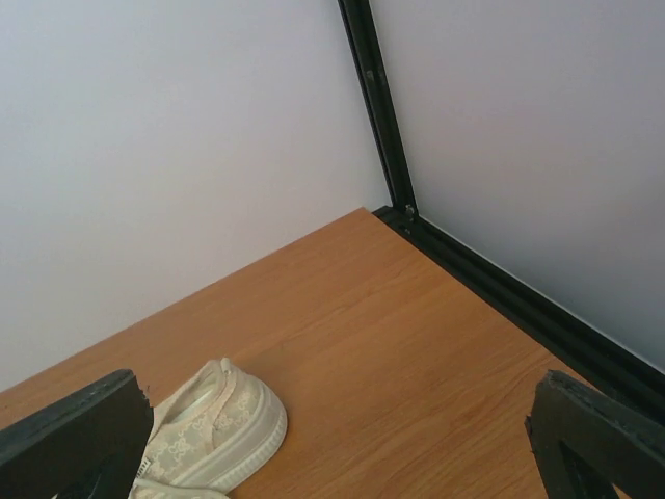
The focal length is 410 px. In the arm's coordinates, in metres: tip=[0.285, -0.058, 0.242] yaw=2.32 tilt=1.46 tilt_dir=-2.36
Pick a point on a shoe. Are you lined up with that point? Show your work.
Shoe: pixel (220, 426)
Spot straight below the gripper: below the image
Error right in the image ≈ -0.156 m
Error up in the image ≈ 0.134 m
Image right, in the arm's axes = (cos(yaw), sin(yaw)) = (cos(2.32), sin(2.32)) = (-0.681, 0.732)
Image up, in the arm's axes = (-sin(yaw), cos(yaw)) = (-0.732, -0.681)
Move = error right × image right + error up × image up = -0.156 × (-0.681, 0.732) + 0.134 × (-0.732, -0.681) = (0.008, -0.205) m
Goal = tip + move = (0.285, -0.058) + (0.008, -0.205) = (0.293, -0.263) m
Length of the move = √(0.008² + (-0.205)²) = 0.205 m
Lined up (within 0.02 m)? 0.205 ≥ 0.02, so no
